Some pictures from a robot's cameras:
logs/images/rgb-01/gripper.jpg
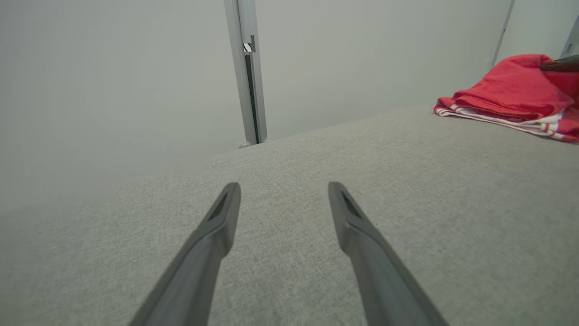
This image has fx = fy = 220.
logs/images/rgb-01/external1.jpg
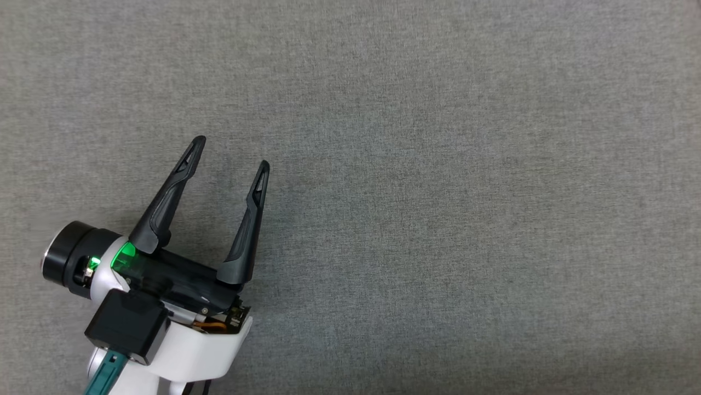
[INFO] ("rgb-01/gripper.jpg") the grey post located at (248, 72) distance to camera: 58.2 cm
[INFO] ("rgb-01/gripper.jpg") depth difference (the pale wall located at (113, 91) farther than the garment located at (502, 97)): 13.0 cm
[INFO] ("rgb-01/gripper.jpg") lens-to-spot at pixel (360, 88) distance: 72.6 cm
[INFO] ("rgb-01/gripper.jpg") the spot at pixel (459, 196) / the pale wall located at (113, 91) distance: 63.0 cm
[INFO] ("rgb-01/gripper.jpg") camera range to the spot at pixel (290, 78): 61.4 cm
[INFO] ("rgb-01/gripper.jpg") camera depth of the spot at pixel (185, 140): 58.5 cm
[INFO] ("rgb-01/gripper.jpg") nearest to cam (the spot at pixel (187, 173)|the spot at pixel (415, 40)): The spot at pixel (187, 173)
